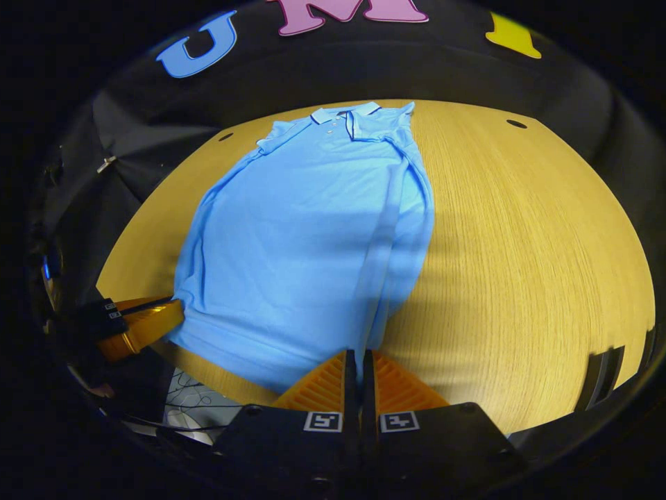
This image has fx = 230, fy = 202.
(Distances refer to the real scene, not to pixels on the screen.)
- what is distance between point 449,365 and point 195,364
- Roughly 22.5 centimeters in a straight line.
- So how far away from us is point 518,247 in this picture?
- About 15.3 centimeters from the camera.
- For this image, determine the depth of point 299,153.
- Estimated at 33.4 centimeters.
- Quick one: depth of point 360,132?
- It's roughly 32.5 centimeters from the lens.
